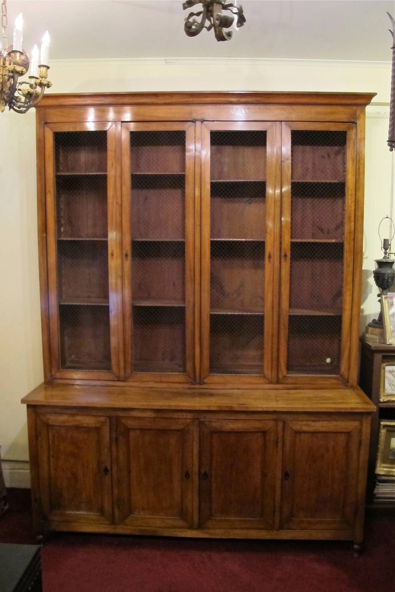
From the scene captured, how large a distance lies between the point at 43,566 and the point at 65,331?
1301mm

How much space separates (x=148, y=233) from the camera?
260cm

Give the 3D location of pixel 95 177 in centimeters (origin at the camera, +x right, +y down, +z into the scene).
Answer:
(-62, -72, 253)

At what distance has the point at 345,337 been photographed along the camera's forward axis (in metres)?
2.46

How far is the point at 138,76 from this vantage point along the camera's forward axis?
2736mm

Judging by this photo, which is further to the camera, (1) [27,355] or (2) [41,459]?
(1) [27,355]

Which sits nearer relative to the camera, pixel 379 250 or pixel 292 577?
pixel 292 577

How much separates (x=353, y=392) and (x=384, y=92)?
75.7 inches

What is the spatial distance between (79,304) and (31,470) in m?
0.99

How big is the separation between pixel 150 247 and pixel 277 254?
771 millimetres

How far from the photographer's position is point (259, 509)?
237 centimetres

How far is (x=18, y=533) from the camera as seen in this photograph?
99.5 inches

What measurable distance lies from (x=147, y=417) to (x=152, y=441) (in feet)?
0.49

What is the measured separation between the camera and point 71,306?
262cm

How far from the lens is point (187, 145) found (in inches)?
94.3

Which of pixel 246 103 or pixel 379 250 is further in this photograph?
pixel 379 250

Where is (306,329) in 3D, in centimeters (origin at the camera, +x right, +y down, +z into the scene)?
(66, 20, 255)

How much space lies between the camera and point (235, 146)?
8.25 ft

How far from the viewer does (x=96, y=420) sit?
7.75 ft

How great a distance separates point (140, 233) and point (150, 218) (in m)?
0.11

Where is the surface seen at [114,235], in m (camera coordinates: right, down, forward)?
(-0.49, -0.35, 2.46)
